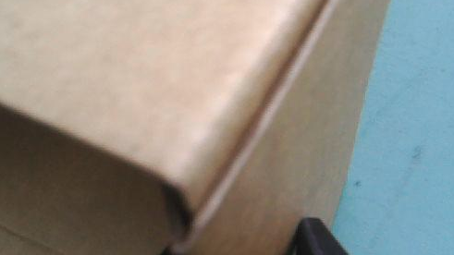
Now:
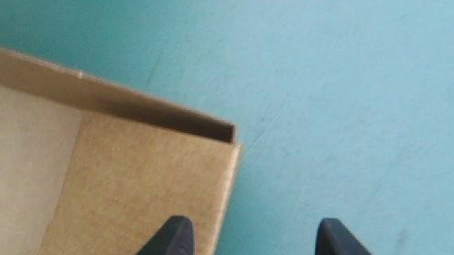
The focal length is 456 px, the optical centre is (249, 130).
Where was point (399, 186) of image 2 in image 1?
[418, 102]
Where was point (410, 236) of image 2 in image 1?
[425, 155]
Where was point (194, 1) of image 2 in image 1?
out of view
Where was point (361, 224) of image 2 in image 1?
[368, 133]
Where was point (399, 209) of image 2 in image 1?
[416, 125]
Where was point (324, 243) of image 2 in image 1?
on the gripper
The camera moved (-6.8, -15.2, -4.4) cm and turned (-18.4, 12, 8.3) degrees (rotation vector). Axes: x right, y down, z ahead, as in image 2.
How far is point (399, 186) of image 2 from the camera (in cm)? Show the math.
Same point in image 1: (418, 102)
Lens distortion: small
Corrected for the turn = (418, 102) rotated by (18.4, -12, -8.3) degrees = (308, -66)
Shift in y = -66 − 186 = -252 px
Pixels from centre = -66 − 130 = -196 px
Depth = (focal length × move down − pixels from centre × move ahead) ÷ shift = (456 × (-15.2) − (-196) × (-4.4)) ÷ (-252) = (-6931.2 − 862.4) ÷ (-252) = -7793.6 ÷ (-252) = 30.9 cm
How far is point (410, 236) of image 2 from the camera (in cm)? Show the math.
Same point in image 1: (425, 155)
Lens distortion: small
Corrected for the turn = (425, 155) rotated by (18.4, -12, -8.3) degrees = (318, -11)
Shift in y = -11 − 236 = -247 px
Pixels from centre = -11 − 130 = -141 px
Depth = (focal length × move down − pixels from centre × move ahead) ÷ shift = (456 × (-15.2) − (-141) × (-4.4)) ÷ (-247) = (-6931.2 − 620.4) ÷ (-247) = -7551.6 ÷ (-247) = 30.6 cm
